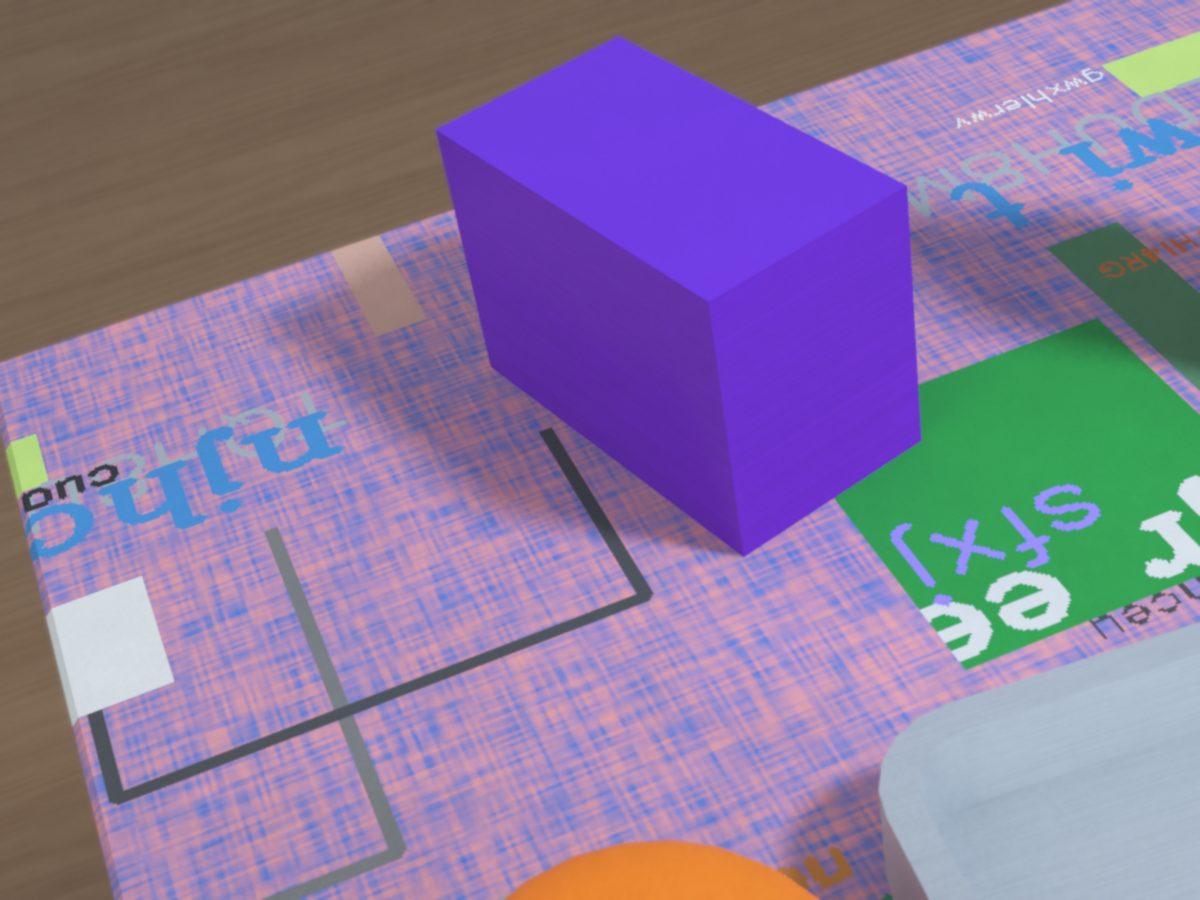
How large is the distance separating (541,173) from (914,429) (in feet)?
0.349

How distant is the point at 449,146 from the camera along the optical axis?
472 millimetres

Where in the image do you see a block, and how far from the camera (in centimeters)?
[690, 286], 41.0 centimeters

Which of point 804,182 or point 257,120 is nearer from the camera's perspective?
point 804,182

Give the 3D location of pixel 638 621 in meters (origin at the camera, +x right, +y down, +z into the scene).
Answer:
(0.009, 0.038, 0.441)

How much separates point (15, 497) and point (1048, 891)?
5.068 feet

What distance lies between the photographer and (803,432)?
444 mm

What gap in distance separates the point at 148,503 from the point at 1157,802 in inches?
10.03

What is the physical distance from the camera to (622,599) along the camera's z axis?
447mm

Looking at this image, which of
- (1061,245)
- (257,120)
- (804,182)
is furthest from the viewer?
(257,120)

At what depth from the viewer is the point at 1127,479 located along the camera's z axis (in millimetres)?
452

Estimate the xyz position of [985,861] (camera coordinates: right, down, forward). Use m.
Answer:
(0.073, 0.078, 0.375)

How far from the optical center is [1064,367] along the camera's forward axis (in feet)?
1.593

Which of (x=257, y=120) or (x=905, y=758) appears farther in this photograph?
(x=257, y=120)

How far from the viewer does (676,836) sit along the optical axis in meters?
0.394

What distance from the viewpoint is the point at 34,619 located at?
65.31 inches

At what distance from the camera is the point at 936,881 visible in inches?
13.64

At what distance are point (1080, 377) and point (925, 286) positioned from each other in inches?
2.14
